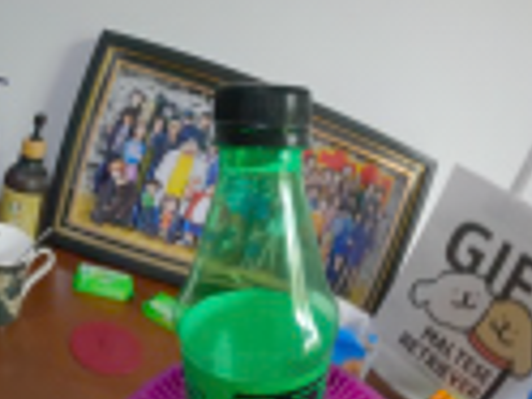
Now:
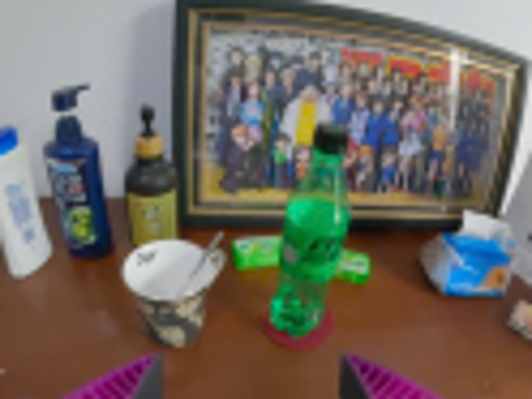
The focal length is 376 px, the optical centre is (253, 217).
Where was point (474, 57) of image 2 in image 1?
[374, 151]
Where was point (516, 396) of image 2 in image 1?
out of view
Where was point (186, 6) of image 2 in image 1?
[108, 41]
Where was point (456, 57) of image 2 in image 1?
[354, 147]
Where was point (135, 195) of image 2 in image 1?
[8, 189]
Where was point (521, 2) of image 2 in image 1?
[445, 107]
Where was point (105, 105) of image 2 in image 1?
[23, 114]
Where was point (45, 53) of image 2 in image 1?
out of view
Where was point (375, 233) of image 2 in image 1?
hidden
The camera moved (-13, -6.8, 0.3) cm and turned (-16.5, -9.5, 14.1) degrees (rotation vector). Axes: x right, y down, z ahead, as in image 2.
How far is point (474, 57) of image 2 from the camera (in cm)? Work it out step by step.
In image 1: (374, 151)
Lens distortion: too large to triangulate
Estimated depth ~ 51.2 cm
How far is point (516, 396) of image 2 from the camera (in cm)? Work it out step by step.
In image 1: out of view, so can't triangulate
Estimated depth ~ 34.5 cm
